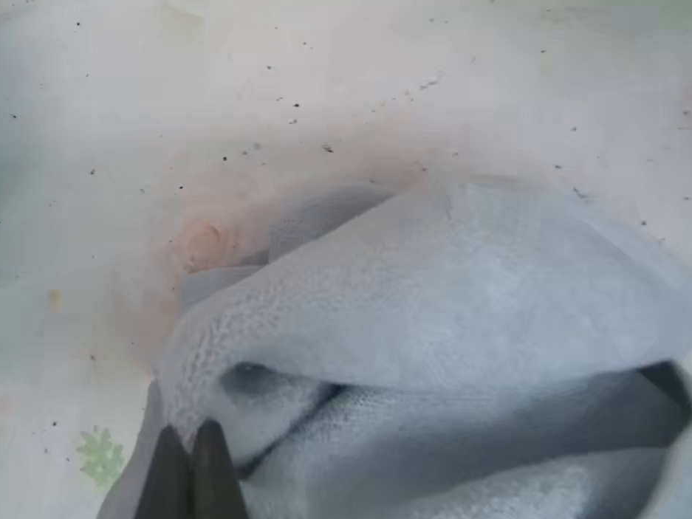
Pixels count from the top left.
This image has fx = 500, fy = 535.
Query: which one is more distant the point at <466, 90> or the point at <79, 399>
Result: the point at <466, 90>
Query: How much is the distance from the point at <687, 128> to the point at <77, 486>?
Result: 35.4 cm
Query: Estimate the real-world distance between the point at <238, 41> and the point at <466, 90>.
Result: 13.3 cm
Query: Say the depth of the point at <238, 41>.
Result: 28.9 cm
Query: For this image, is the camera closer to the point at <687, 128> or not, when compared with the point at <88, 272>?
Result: no
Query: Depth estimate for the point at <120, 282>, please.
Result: 25.5 cm
